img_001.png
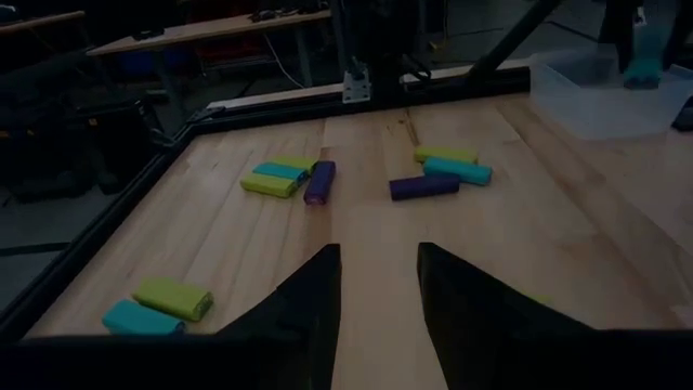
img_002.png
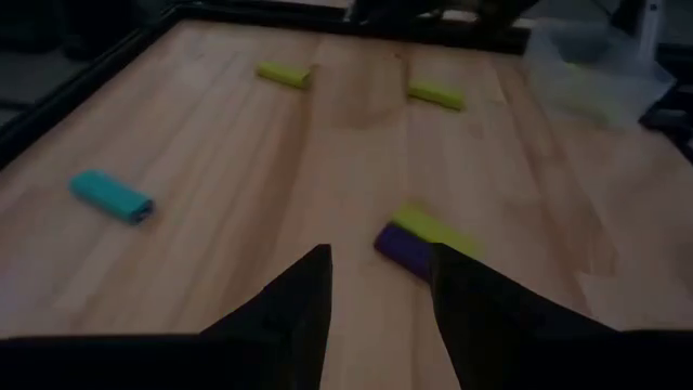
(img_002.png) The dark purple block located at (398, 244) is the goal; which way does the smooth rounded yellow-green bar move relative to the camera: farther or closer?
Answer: closer
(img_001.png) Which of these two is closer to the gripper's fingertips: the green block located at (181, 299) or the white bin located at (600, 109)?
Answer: green block
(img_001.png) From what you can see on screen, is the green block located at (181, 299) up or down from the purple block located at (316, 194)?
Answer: down
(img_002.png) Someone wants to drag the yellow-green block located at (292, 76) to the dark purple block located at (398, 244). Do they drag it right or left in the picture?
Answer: right
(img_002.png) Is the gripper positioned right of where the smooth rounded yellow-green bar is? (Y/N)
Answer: N
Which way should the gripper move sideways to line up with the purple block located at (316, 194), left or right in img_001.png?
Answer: left
